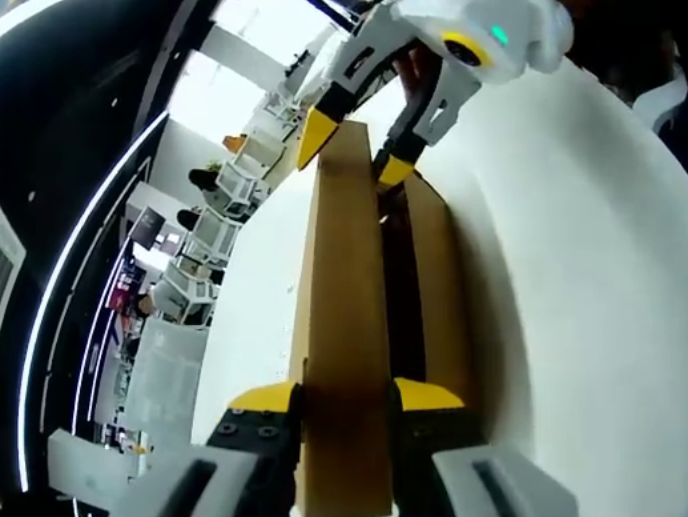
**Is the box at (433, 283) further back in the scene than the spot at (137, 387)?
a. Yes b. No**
b.

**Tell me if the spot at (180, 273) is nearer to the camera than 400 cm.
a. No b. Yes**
b.

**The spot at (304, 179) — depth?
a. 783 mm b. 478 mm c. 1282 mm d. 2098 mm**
a.

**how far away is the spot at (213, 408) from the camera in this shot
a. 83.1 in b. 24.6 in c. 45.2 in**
b.

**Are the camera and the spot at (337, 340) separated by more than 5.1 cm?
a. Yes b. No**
a.

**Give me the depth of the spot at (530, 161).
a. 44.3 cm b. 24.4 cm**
b.

